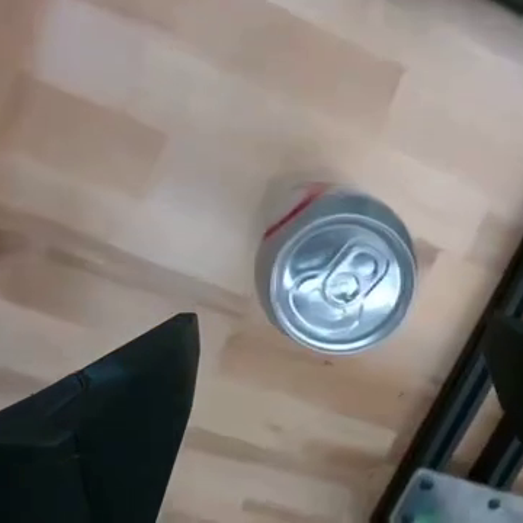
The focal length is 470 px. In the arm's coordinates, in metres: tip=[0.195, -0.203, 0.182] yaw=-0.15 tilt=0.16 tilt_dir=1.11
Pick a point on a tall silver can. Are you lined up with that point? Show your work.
Tall silver can: pixel (336, 254)
Spot straight below the gripper: (328, 268)
Gap right in the picture ≈ 0.003 m
Gap up in the picture ≈ 0.005 m
Picture right, in the arm's axes = (cos(yaw), sin(yaw)) = (cos(-0.15), sin(-0.15)) = (0.989, -0.149)
Picture up, in the arm's axes = (-sin(yaw), cos(yaw)) = (0.149, 0.989)
Move = gap right * picture right + gap up * picture up = 0.003 * (0.989, -0.149) + 0.005 * (0.149, 0.989) = (0.004, 0.004) m
Goal = tip + move = (0.195, -0.203) + (0.004, 0.004) = (0.199, -0.199) m
Length of the move = sqrt(0.004^2 + 0.004^2) = 0.006 m
Lined up (within 0.02 m)? 0.006 < 0.02, so yes
